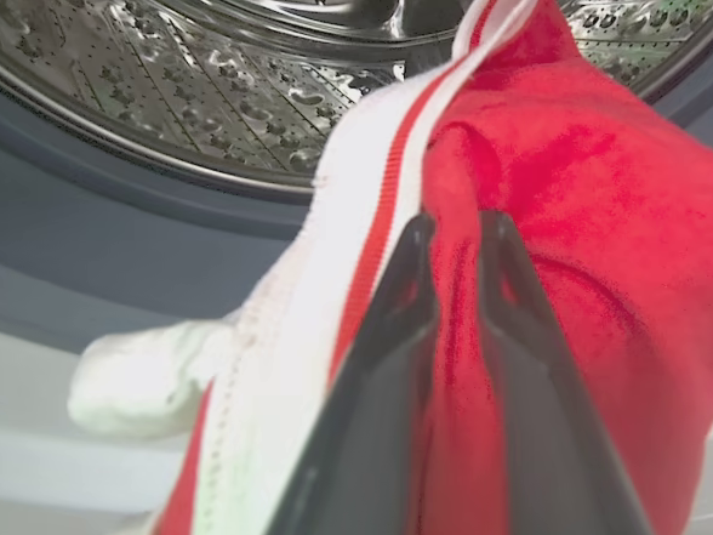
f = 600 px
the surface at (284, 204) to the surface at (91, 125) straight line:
8.3 cm
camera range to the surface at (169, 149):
27.8 cm
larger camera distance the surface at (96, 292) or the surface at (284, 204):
the surface at (284, 204)
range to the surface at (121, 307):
21.4 cm
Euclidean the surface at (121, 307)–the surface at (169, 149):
9.2 cm
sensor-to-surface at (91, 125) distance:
25.9 cm
